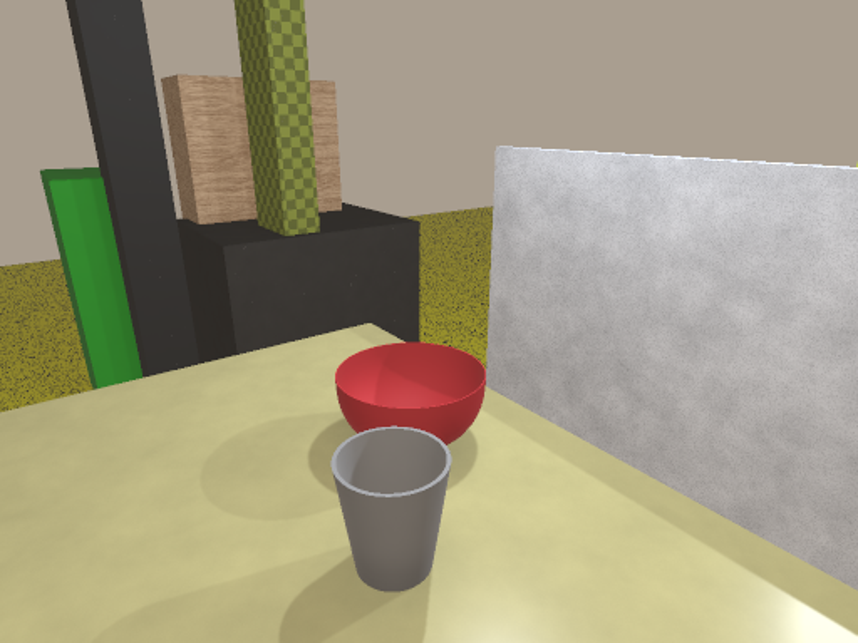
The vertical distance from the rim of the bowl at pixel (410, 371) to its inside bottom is 7.0 cm.
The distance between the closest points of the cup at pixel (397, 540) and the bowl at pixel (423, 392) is 5.6 cm.
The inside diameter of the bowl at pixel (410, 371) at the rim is 14.4 cm.
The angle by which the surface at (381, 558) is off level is 82 degrees.
